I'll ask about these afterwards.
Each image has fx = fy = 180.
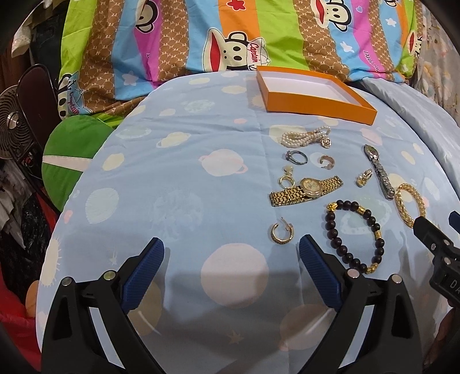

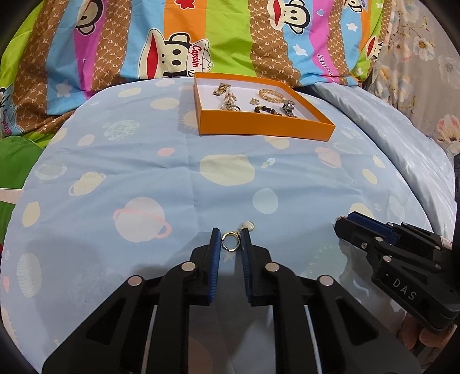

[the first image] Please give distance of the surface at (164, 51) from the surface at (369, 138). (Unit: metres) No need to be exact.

It's about 0.65 meters.

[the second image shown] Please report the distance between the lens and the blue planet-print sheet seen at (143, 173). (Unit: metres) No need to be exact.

0.16 meters from the camera.

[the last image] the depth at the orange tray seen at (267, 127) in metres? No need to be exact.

Looks like 0.21 meters.

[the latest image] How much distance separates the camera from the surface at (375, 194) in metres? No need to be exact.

About 0.19 meters from the camera.

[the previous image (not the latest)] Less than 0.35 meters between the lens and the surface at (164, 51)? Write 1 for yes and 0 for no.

0

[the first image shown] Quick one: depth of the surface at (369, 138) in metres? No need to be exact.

Roughly 0.20 meters.

